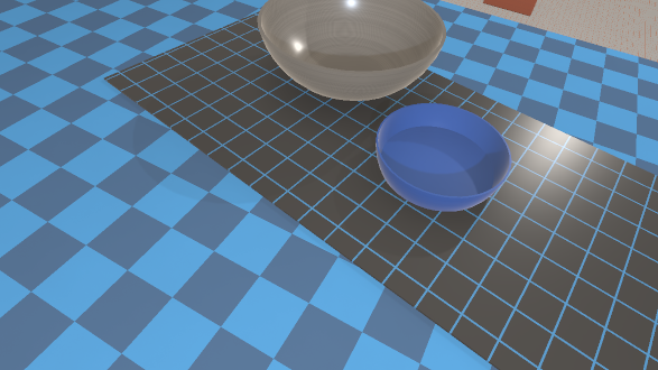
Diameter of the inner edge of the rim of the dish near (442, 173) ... 10.0 centimeters
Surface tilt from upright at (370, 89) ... 26 deg
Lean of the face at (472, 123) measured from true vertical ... 10 deg
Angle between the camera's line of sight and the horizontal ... 50 deg
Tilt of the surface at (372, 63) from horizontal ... 3 deg
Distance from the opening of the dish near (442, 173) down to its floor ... 2.0 centimeters
